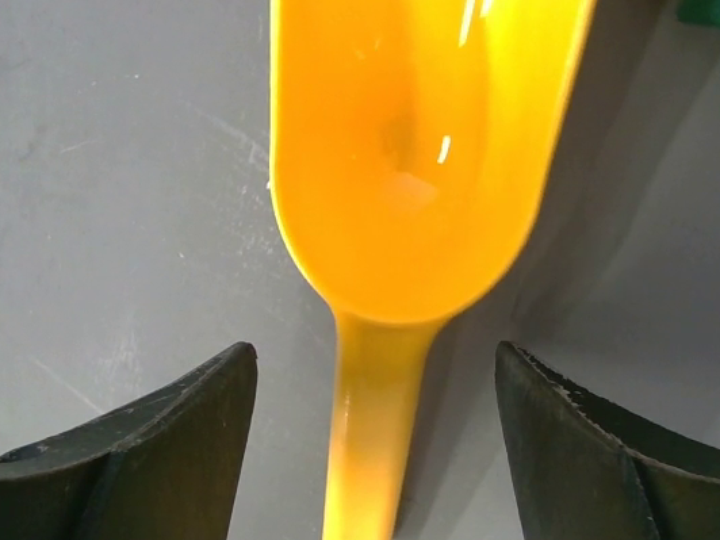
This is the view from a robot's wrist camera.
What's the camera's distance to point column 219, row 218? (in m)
Measured from the camera, point column 219, row 218 is 0.194 meters away.
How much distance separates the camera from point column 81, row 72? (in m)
The camera is separated from point column 81, row 72 by 0.210 meters.
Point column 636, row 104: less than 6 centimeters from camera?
nope
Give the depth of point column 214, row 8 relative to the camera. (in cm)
In camera coordinates, point column 214, row 8 has a depth of 17.4 centimeters.
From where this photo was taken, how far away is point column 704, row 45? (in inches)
The range from the camera to point column 704, row 45 is 4.5 inches.
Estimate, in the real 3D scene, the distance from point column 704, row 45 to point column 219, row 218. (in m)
Point column 704, row 45 and point column 219, row 218 are 0.153 meters apart.
